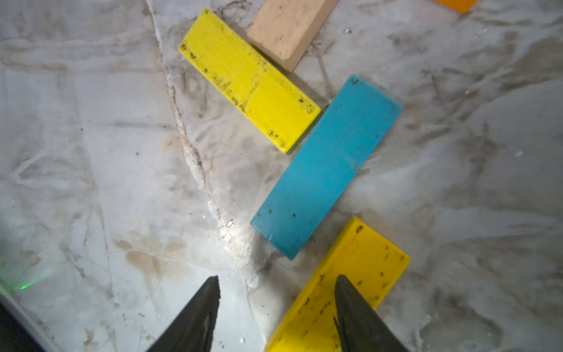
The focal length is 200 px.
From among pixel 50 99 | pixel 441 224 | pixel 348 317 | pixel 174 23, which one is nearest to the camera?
pixel 348 317

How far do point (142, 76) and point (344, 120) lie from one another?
0.464 feet

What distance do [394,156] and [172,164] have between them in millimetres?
137

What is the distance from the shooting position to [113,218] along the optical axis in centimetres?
14.4

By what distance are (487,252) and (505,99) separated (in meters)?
0.070

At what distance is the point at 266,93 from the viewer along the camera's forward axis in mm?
108

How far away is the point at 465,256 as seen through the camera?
0.325 ft

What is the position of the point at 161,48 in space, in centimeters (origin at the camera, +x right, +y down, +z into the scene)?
(-8.1, -8.2, 13.7)

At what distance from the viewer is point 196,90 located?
0.131 metres

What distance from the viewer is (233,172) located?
12.5 centimetres

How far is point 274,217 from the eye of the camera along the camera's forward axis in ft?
0.349

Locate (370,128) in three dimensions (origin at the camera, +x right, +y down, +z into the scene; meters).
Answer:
(0.045, -0.021, 0.095)

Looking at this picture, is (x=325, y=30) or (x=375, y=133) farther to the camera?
(x=325, y=30)

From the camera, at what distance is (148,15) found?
5.49 inches

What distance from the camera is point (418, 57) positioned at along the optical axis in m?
0.104

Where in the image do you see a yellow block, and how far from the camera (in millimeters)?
(359, 267), 97 millimeters

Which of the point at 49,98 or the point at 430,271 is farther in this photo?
the point at 49,98

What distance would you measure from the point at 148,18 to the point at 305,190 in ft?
0.516
